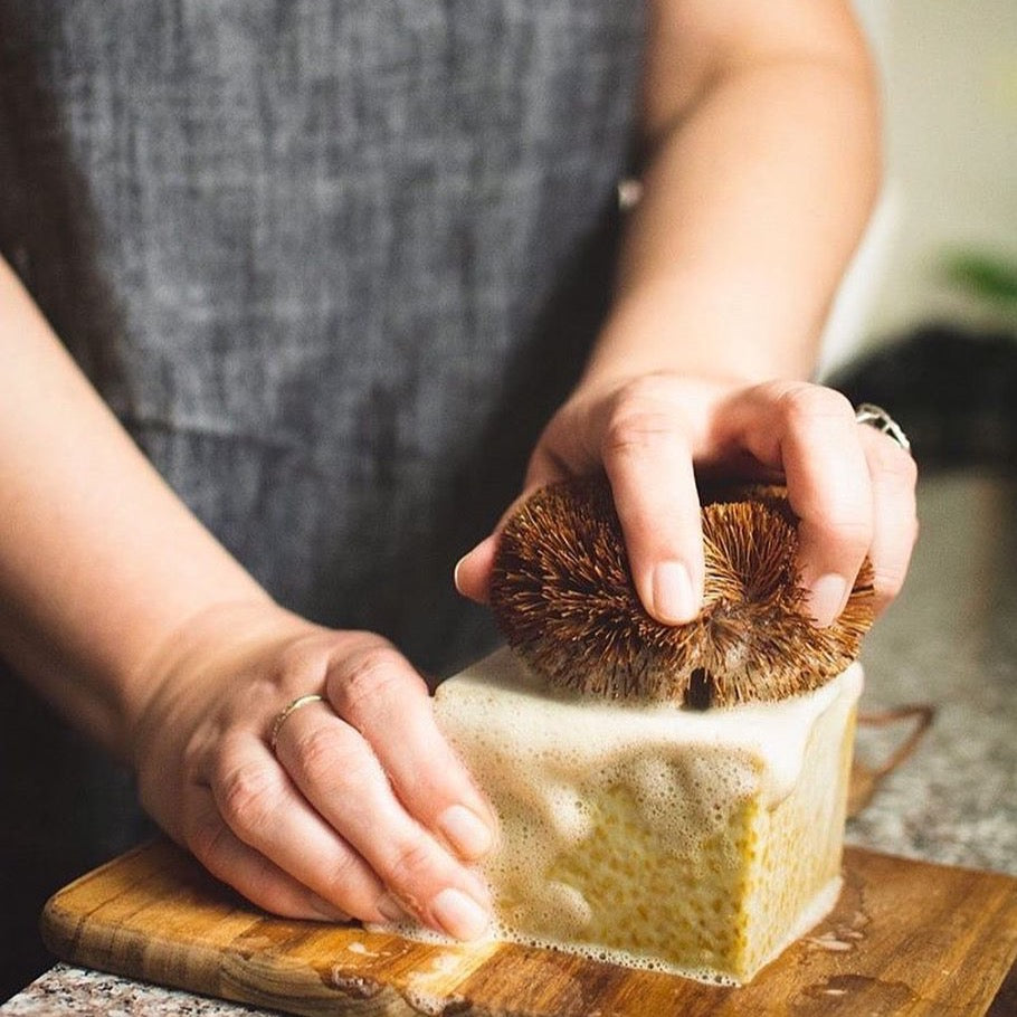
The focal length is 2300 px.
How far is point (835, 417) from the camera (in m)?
0.57
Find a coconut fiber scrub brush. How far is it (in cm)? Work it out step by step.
Position in the image: (648, 654)
Edges: (494, 577), (866, 630)
Span in the image = sqrt((866 - 494)^2 + (630 - 577)^2) = 376 px
Physical span ≈ 9.0 cm
Depth = focal length * physical span / span in the image = 2300 * 9.0 / 376 = 55.1 cm
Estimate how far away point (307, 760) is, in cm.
56.0
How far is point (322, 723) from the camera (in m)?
0.57
